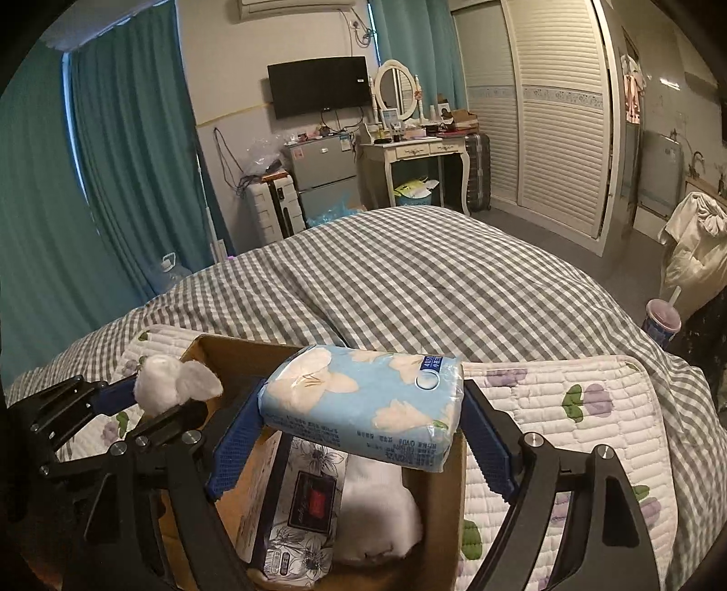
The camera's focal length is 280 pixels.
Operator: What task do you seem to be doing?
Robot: Moving a tissue pack into or out of a cardboard box
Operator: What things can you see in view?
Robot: Bed, quilted mat, cardboard box, tissue pack, TV, dressing table, curtains, wardrobe
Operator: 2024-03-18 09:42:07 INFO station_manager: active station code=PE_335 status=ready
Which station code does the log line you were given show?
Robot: PE_335
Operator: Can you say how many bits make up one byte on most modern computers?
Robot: Eight bits
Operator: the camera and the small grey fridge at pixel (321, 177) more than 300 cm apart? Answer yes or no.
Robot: No.
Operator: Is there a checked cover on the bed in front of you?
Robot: Yes, there is
